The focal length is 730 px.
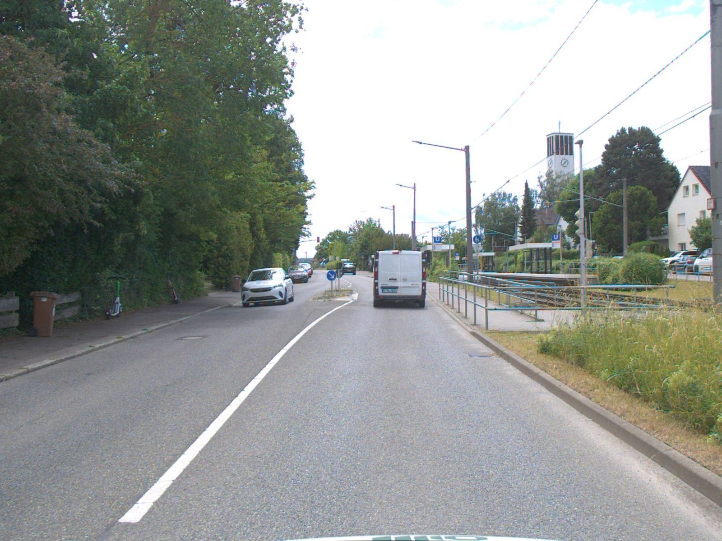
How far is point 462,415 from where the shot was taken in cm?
744

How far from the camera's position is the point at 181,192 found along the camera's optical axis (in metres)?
27.9

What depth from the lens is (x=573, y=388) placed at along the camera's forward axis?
27.2 feet

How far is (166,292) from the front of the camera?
29706mm

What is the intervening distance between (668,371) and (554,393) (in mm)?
1711

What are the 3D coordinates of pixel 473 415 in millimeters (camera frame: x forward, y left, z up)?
(7439, -1156, -1424)

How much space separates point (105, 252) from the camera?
20.3m

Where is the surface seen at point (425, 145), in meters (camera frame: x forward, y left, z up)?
(47.91, -4.24, 7.88)

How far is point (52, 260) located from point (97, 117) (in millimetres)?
3495

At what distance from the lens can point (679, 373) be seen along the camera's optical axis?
6.32 m

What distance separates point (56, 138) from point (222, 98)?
39.9 ft

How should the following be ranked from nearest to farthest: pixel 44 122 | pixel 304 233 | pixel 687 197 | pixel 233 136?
pixel 44 122 → pixel 233 136 → pixel 304 233 → pixel 687 197

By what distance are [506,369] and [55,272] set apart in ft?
39.9

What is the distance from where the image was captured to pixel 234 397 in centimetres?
844

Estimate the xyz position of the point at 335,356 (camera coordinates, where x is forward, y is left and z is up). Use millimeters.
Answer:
(12076, 412, -1350)

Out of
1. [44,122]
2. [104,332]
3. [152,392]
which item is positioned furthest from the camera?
[104,332]

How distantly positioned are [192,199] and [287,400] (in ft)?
63.2

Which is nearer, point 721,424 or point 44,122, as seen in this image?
point 721,424

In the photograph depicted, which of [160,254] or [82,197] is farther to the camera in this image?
[160,254]

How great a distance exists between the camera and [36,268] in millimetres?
17528

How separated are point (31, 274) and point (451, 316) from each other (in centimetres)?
1122

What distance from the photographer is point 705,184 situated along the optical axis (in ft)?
233

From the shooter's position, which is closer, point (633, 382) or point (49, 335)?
point (633, 382)
